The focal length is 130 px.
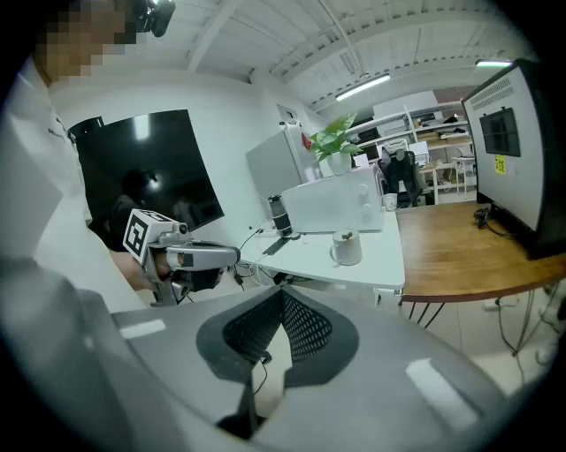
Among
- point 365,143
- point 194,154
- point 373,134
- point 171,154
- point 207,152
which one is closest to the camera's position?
point 171,154

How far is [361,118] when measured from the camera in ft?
10.543

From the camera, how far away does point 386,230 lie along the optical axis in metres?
0.460

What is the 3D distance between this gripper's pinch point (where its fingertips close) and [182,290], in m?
0.186

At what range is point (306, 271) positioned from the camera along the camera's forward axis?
435mm

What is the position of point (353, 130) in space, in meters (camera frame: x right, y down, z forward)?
(1.768, -2.375, 2.774)

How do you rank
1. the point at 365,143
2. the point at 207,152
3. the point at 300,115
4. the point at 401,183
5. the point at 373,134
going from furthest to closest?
the point at 373,134 → the point at 365,143 → the point at 300,115 → the point at 401,183 → the point at 207,152

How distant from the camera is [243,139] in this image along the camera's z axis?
4.181 ft

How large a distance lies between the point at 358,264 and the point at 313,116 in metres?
3.759

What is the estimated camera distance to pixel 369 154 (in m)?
3.289

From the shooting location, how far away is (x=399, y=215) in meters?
0.563

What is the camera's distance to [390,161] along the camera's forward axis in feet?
4.498

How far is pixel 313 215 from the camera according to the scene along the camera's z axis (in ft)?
2.126

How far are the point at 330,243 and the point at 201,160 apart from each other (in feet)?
2.649

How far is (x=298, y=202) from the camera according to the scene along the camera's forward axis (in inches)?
26.43

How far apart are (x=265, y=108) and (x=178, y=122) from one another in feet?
4.844

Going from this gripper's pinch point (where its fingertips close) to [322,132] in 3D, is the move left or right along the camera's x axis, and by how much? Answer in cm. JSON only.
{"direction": "right", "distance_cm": 12.9}

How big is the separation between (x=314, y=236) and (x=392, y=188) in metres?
1.749

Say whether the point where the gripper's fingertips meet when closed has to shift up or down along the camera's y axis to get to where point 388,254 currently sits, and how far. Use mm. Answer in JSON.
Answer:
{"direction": "down", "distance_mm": 45}

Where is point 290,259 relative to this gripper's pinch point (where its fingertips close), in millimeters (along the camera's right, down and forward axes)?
(34, 101, 436)

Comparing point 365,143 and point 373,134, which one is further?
point 373,134

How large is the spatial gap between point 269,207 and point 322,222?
2.856 ft

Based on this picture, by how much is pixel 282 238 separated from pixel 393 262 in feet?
1.844

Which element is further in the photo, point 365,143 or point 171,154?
point 365,143

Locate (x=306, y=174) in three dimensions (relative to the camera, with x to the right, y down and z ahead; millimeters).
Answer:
(186, -405, 1061)

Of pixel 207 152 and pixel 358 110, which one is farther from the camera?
pixel 358 110

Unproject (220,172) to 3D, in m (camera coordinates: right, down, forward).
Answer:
(-0.571, -0.457, 1.097)
